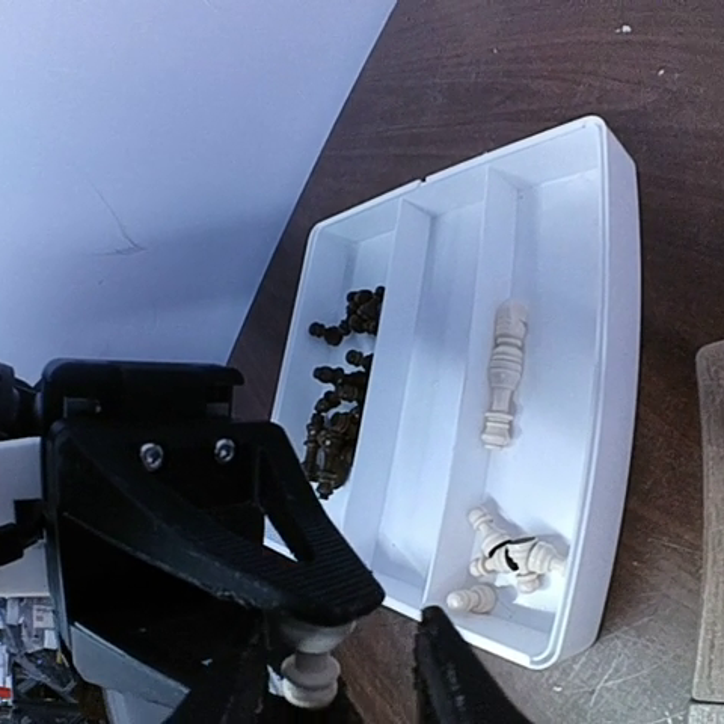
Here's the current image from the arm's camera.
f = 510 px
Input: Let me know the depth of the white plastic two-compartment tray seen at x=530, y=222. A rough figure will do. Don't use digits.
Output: two hundred ninety-four millimetres
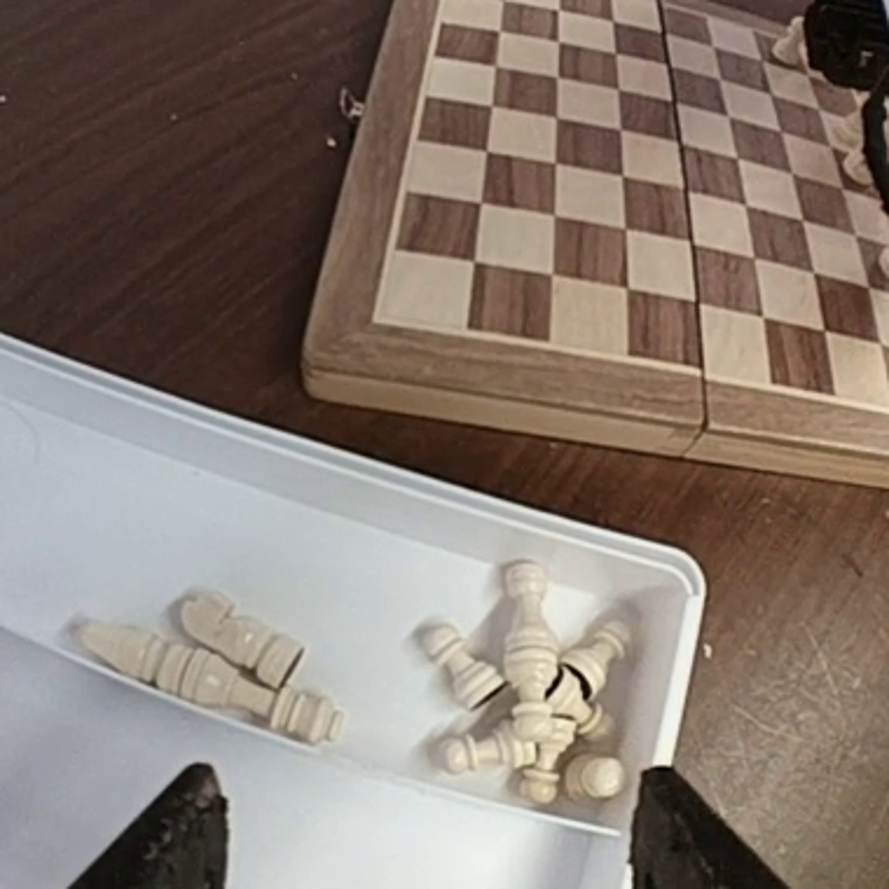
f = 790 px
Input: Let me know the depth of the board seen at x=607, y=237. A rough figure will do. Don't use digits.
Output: three hundred four millimetres
